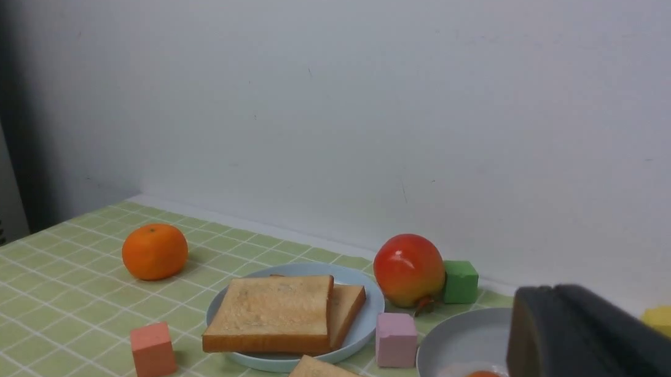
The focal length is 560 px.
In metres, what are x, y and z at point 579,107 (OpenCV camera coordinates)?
(0.237, -0.079, 0.548)

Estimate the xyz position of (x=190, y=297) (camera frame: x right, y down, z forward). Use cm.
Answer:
(-17.0, 12.8, 65.1)

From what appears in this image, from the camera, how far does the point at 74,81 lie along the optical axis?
96.6 cm

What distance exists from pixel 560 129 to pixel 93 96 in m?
0.752

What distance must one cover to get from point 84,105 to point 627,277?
86.8 cm

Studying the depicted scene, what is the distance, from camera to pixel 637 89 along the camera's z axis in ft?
1.698

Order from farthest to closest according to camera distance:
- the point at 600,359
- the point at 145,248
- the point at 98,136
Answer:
the point at 98,136, the point at 145,248, the point at 600,359

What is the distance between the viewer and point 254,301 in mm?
549

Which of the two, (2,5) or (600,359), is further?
(2,5)

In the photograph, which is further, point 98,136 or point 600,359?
point 98,136

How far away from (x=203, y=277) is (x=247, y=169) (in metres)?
0.186

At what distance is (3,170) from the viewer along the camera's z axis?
1010 mm

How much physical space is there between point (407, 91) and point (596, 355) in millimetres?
574

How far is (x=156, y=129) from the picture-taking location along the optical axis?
891mm

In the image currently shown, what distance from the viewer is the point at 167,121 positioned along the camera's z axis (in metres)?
0.873

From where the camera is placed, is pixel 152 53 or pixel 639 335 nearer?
pixel 639 335

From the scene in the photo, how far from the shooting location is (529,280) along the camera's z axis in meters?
0.634

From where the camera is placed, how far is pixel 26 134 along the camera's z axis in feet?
3.624

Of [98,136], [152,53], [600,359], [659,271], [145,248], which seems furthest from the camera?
[98,136]

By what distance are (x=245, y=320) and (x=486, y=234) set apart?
0.294m

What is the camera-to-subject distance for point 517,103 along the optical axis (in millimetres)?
578

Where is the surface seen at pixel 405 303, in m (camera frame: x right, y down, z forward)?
(0.074, 0.123, 0.592)

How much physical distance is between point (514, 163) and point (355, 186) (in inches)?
8.13
